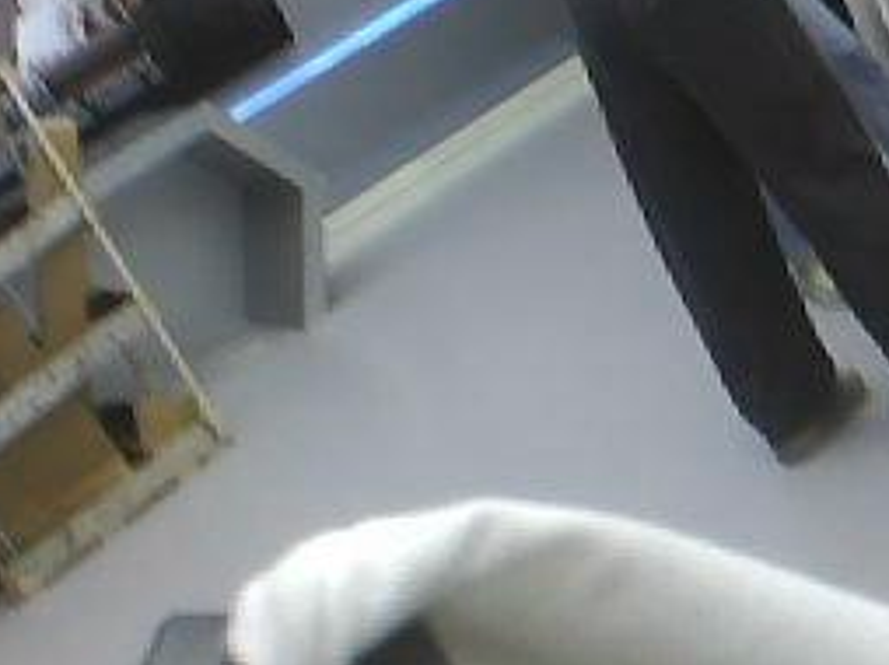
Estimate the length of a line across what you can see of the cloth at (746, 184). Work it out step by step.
True size ≈ 37.6 cm
Opposite edges: (655, 241), (852, 119)
Size in the image = √((852 − 655)² + (241 − 119)²) = 232 px
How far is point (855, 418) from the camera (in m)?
2.830
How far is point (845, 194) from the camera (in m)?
2.556
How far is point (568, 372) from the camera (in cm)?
356.4
